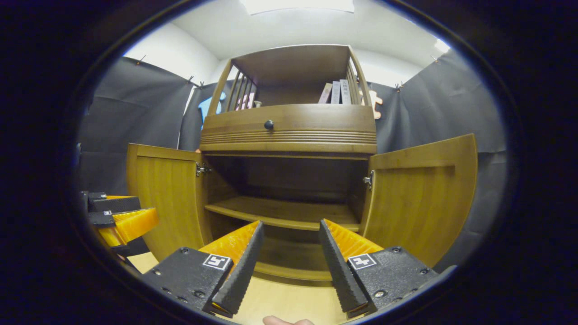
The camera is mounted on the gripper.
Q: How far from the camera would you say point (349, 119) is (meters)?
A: Close to 0.327m.
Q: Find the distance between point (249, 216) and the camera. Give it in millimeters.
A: About 419mm from the camera.
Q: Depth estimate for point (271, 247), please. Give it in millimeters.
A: Approximately 678mm.
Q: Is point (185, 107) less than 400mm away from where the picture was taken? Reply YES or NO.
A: NO
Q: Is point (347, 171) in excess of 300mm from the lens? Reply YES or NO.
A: YES
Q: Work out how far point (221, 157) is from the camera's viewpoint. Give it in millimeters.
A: Close to 513mm.
